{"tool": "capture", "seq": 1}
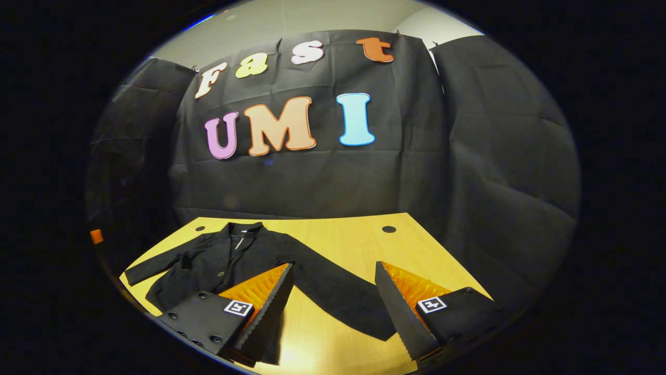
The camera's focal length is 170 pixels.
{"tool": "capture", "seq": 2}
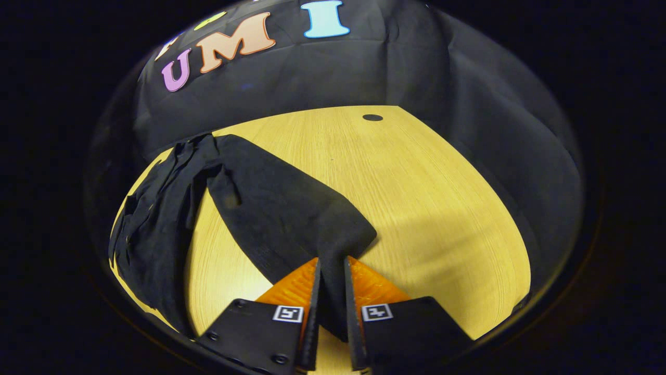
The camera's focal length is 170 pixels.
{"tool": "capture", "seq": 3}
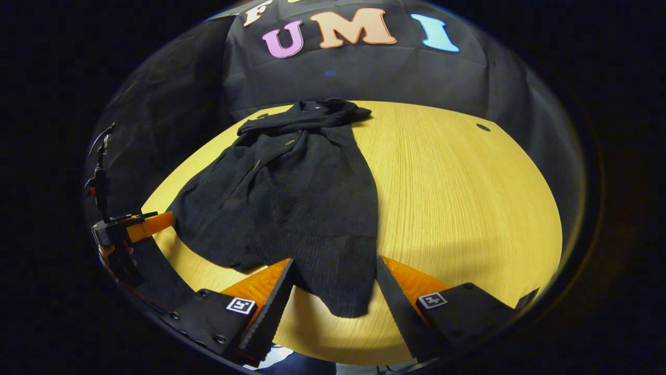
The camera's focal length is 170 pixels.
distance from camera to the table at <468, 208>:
17 centimeters
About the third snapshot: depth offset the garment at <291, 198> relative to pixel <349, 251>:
6 centimeters
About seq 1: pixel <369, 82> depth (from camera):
63 centimeters
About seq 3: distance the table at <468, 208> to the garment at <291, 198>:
24 centimeters
